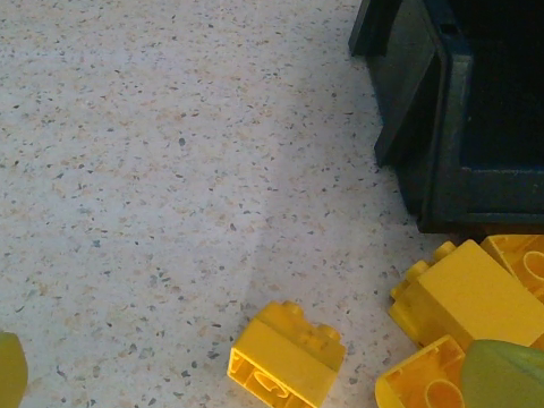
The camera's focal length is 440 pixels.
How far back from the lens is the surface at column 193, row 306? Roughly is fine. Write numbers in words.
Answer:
seven inches
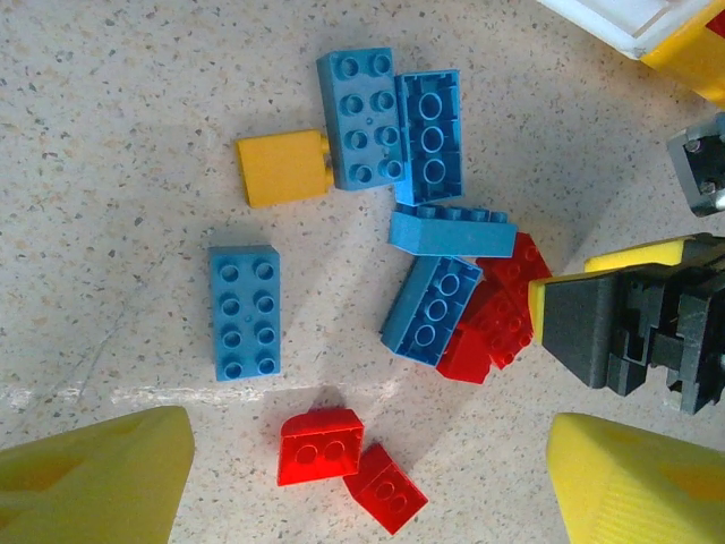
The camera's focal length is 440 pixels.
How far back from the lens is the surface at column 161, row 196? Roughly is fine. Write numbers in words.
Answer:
eight inches
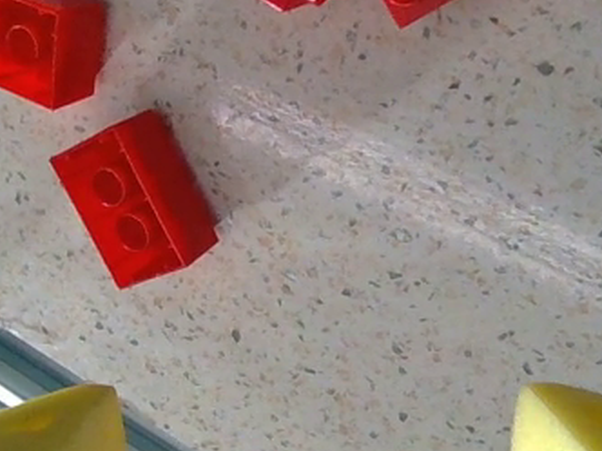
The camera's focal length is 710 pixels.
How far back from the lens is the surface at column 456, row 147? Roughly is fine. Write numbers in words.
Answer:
seven inches
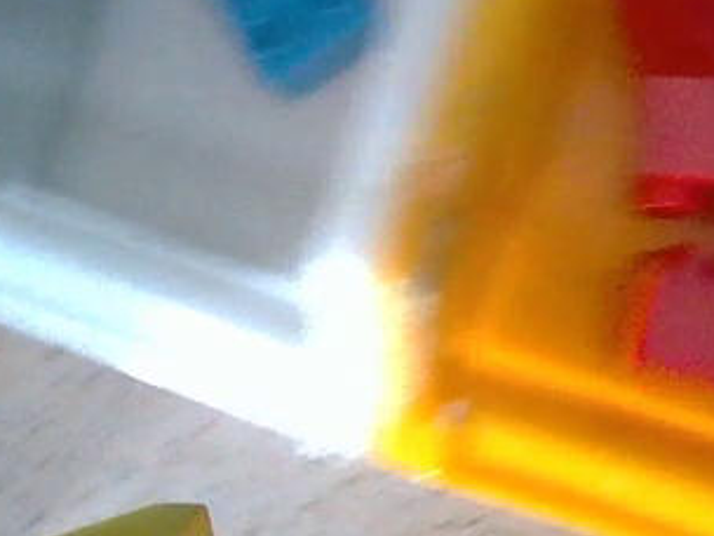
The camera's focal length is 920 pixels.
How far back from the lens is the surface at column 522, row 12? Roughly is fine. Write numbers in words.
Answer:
five inches
